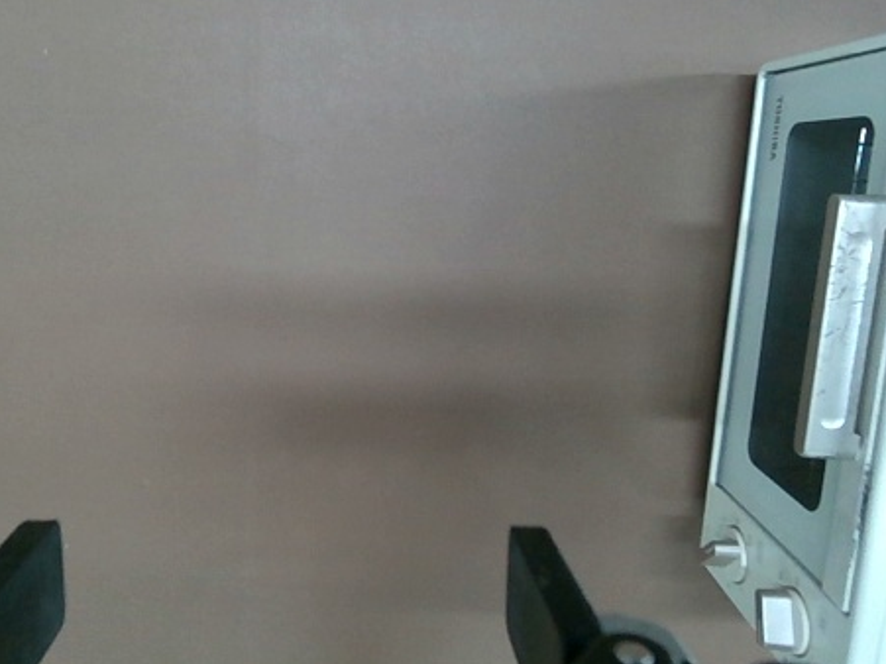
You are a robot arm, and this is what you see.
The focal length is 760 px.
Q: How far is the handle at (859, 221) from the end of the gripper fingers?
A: The fingertips are 344 millimetres from the handle at (859, 221).
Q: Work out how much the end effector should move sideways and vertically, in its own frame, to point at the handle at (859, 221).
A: The sideways and vertical offset from the gripper's axis to the handle at (859, 221) is 259 millimetres right and 48 millimetres up.
